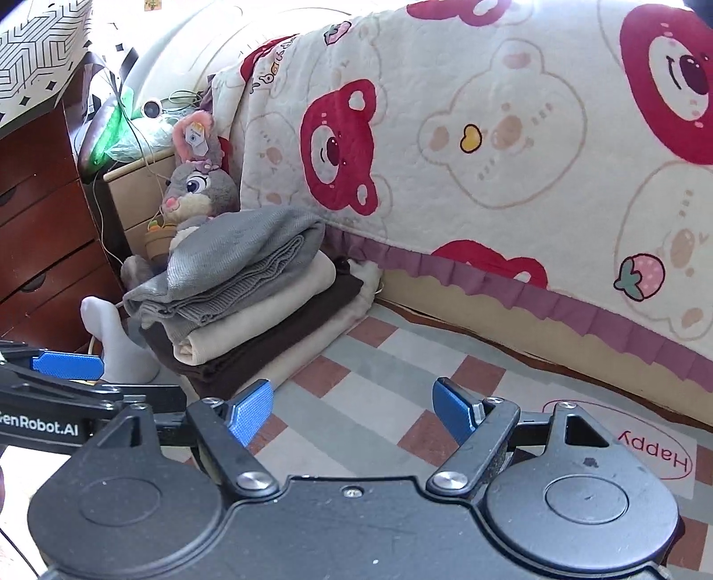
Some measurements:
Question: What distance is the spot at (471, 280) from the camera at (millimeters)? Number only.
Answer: 472

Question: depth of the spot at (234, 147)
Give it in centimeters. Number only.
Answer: 71.7

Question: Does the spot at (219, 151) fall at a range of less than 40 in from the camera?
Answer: yep

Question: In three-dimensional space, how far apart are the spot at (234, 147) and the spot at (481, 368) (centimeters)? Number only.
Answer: 73.4

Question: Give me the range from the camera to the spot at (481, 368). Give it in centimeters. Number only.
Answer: 45.0

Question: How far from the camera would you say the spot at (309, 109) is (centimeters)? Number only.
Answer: 54.7

